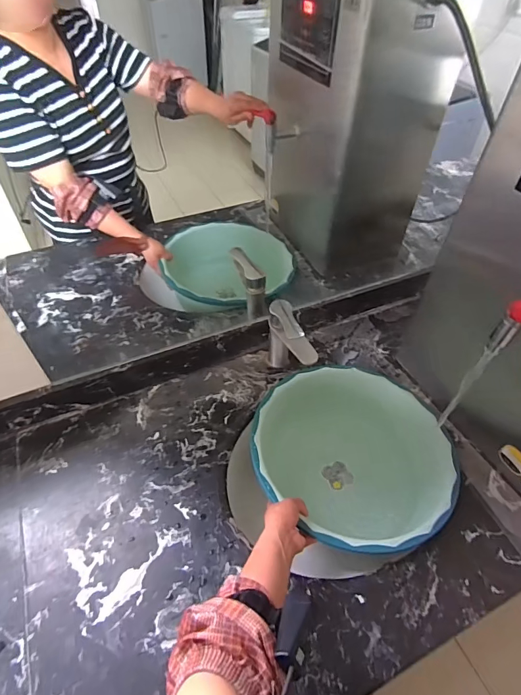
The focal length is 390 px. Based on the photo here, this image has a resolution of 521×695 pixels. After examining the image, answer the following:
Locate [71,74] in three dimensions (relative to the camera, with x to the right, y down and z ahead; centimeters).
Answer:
(-47.0, -68.0, 96.8)

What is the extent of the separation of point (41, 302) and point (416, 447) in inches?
37.62

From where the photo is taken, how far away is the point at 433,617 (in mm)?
557

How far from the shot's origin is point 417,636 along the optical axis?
542 millimetres

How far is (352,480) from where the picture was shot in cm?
80.3

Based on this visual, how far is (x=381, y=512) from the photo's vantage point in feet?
2.515

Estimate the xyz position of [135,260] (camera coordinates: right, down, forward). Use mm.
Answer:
(-360, -250, 1126)

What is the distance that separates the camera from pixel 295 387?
0.807 meters

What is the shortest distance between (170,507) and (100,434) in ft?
0.684

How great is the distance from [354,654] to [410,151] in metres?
1.022

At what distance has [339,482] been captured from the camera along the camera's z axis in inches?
31.38

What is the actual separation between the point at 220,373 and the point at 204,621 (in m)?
0.510

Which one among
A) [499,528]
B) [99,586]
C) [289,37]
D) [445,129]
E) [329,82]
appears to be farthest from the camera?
[445,129]

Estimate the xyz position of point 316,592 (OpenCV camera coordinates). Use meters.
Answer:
(0.083, 0.363, 0.579)

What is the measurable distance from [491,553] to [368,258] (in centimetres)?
77.6

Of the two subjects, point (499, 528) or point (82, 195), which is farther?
point (82, 195)

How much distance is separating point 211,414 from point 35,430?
1.114 feet

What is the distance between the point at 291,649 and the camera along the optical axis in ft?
1.223

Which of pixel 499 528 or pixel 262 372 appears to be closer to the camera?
pixel 499 528

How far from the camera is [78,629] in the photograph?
54.5 cm

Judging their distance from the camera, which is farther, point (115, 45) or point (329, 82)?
point (115, 45)

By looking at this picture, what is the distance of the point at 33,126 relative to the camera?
93.3cm

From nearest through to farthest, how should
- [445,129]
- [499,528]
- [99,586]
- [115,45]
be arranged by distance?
[99,586] → [499,528] → [115,45] → [445,129]
